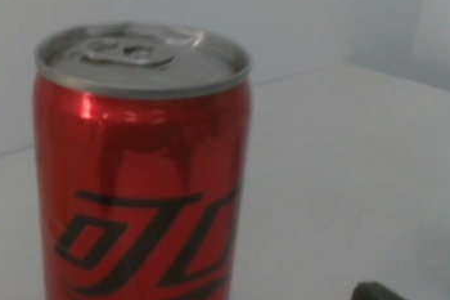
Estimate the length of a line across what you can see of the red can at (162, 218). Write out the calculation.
Real size ≈ 5.6 cm
Opposite edges: (41, 218), (235, 218)
Apparent size = 235 - 41 = 194 px
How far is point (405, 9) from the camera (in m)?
0.70
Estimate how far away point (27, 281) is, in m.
0.31
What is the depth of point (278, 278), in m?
0.31
